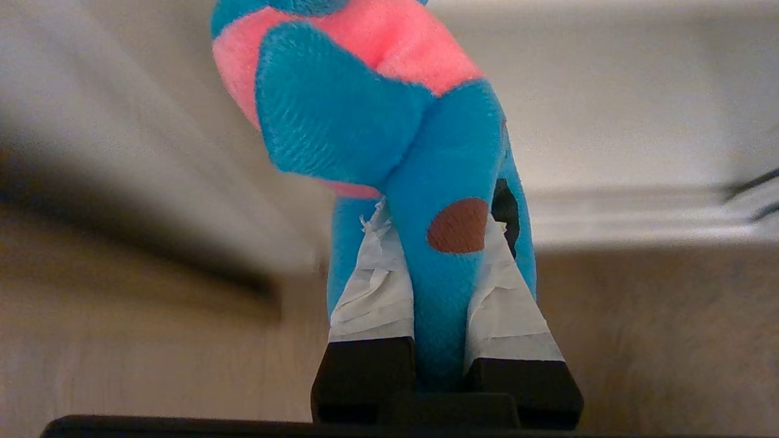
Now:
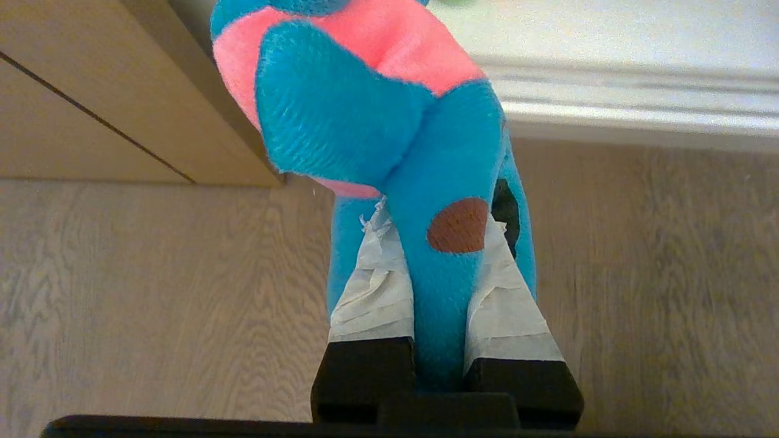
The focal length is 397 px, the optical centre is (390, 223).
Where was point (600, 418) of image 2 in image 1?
out of view
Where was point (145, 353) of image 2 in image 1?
out of view
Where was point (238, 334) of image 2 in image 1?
out of view
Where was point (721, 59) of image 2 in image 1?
[651, 177]
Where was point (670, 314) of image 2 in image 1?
[640, 411]
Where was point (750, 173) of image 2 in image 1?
[691, 268]
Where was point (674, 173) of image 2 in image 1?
[627, 275]
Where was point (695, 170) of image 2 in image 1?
[645, 271]
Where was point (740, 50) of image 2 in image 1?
[665, 168]
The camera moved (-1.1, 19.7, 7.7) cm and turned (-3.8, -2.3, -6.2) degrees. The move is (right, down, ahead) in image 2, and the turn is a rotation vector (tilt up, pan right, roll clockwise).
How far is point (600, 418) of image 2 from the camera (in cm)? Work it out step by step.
Same point in image 1: out of view, so can't triangulate
Depth: about 60.8 cm
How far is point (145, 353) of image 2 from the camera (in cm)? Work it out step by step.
Same point in image 1: out of view, so can't triangulate
Depth: about 65.8 cm
